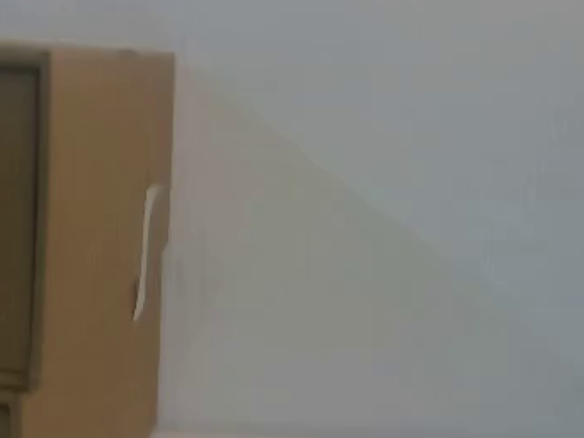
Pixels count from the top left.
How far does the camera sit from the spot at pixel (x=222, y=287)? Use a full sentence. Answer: The depth of the spot at pixel (x=222, y=287) is 680 millimeters.
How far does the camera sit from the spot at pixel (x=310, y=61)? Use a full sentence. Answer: The depth of the spot at pixel (x=310, y=61) is 651 millimeters.
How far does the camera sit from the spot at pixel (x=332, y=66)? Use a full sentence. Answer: The depth of the spot at pixel (x=332, y=66) is 650 millimeters.
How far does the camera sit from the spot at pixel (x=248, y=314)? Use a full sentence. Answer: The depth of the spot at pixel (x=248, y=314) is 682 millimeters.
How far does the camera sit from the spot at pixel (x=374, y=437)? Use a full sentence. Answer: The depth of the spot at pixel (x=374, y=437) is 691 millimeters.
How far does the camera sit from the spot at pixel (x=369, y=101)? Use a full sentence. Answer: The depth of the spot at pixel (x=369, y=101) is 653 millimeters.
